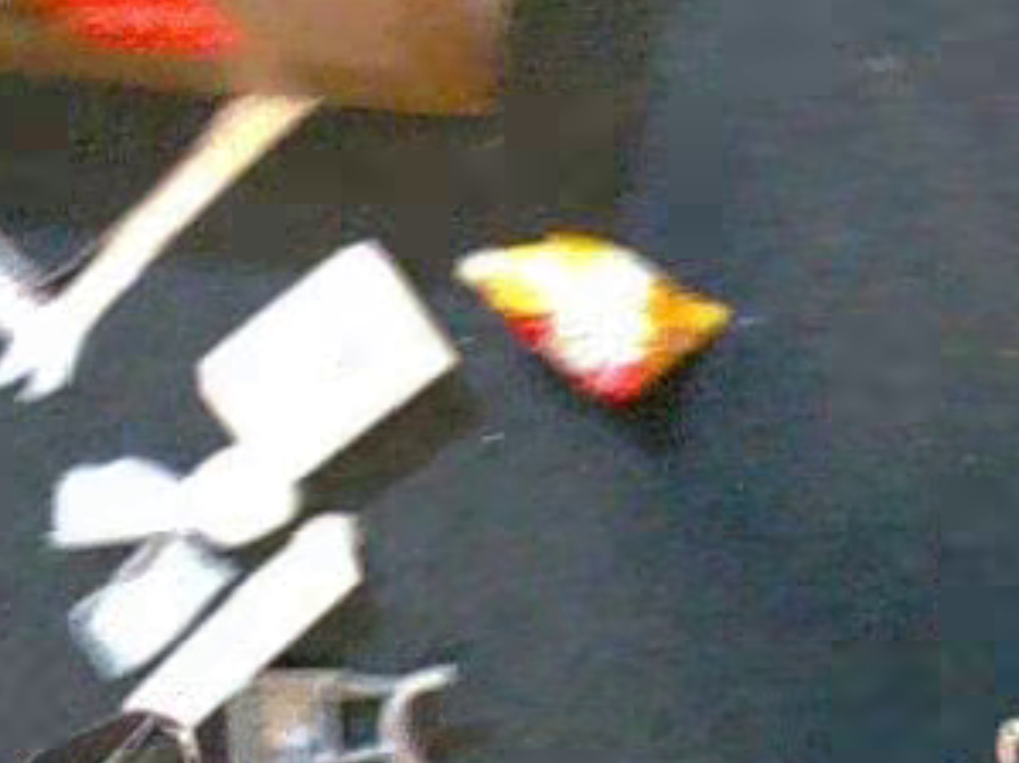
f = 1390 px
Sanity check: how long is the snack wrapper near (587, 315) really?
12.0 centimetres.
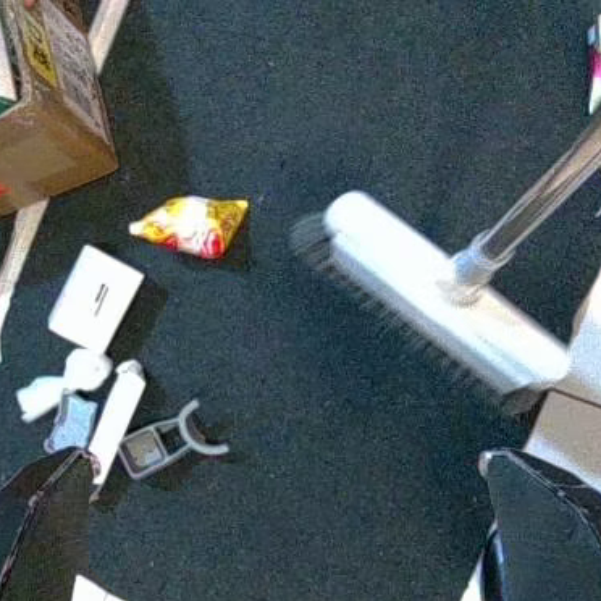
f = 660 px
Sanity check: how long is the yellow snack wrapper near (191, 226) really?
11.9 centimetres.
